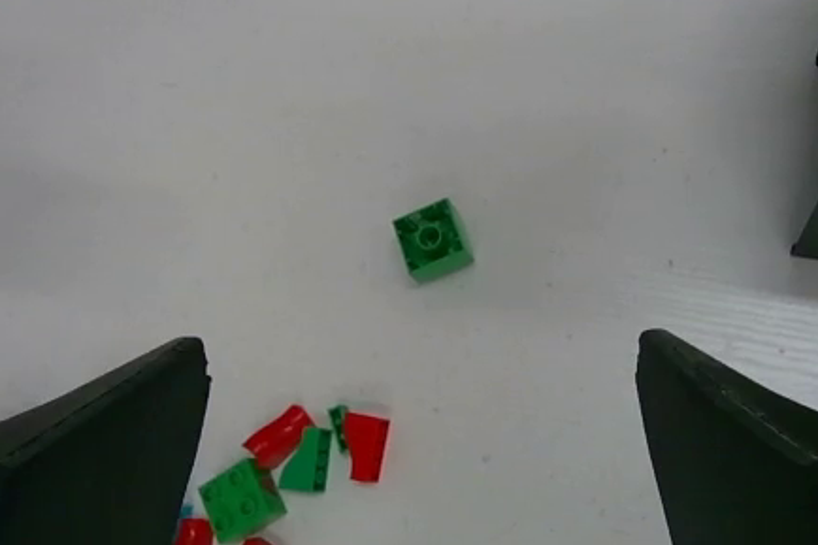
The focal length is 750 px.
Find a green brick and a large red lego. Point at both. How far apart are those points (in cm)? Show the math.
Green brick: at (432, 236), depth: about 38.8 cm
Large red lego: at (278, 440), depth: about 38.1 cm
Difference in the image plane: about 13.1 cm
Depth difference = 38.8 - 38.1 = 0.7 cm
Straight-line distance = sqrt(difference in the image plane^2 + depth difference^2) = sqrt(13.1^2 + 0.7^2) = 13.1 cm
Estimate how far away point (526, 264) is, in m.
0.38
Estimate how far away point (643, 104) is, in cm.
39.0
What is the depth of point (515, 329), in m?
0.38
